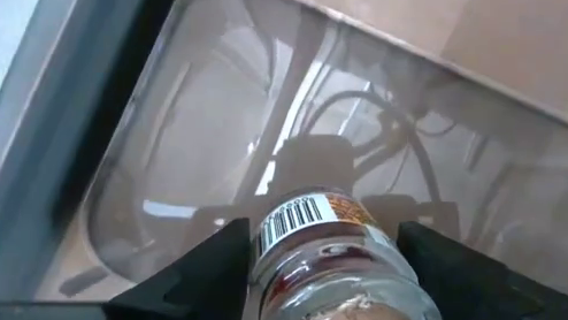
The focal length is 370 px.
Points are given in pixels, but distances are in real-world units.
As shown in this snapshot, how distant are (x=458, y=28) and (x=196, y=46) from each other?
0.091 metres

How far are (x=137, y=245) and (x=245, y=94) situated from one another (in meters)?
0.067

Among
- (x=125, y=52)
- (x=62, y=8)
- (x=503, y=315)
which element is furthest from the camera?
(x=125, y=52)

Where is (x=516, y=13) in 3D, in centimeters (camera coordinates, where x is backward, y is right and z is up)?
(-12.9, 8.0, 5.0)

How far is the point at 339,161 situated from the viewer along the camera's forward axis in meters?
0.131

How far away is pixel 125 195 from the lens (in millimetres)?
134

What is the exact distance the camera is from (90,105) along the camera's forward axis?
116mm

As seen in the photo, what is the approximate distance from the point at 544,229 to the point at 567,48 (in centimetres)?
6.2

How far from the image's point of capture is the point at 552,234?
0.127 m

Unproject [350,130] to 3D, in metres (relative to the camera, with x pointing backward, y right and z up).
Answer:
(-0.130, 0.023, 0.010)

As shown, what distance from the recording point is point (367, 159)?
13.0 cm

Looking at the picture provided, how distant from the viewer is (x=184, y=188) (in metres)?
0.133

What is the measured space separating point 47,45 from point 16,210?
0.047 m

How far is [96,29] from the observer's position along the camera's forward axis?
0.105 meters

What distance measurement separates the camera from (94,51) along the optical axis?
0.109 meters

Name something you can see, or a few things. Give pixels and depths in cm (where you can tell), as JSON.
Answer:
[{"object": "brown spice jar", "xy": [344, 310], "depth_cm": 6.5}, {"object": "clear box", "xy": [198, 135]}]

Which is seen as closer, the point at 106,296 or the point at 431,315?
the point at 431,315

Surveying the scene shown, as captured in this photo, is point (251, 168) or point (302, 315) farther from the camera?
point (251, 168)
